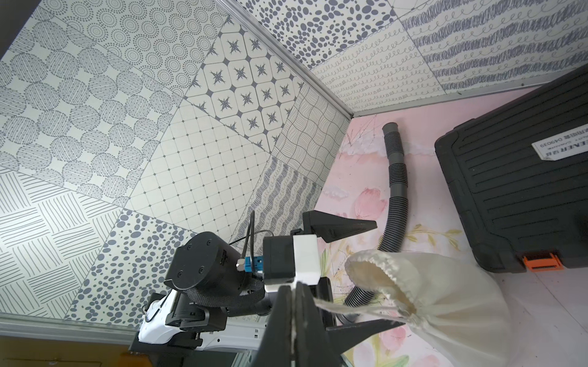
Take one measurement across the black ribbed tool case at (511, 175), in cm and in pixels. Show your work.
Real span: about 29.2 cm
Edges: (511, 101), (511, 272)
Apparent span = 272 - 101 = 171 px
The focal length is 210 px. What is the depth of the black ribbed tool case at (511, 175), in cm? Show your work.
Depth = focal length * real span / apparent span = 210 * 29.2 / 171 = 35.9 cm
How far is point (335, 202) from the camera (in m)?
0.783
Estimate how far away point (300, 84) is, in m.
0.841
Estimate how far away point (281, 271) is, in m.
0.157
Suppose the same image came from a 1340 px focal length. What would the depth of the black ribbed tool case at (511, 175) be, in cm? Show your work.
Depth = focal length * real span / apparent span = 1340 * 29.2 / 171 = 228.8 cm
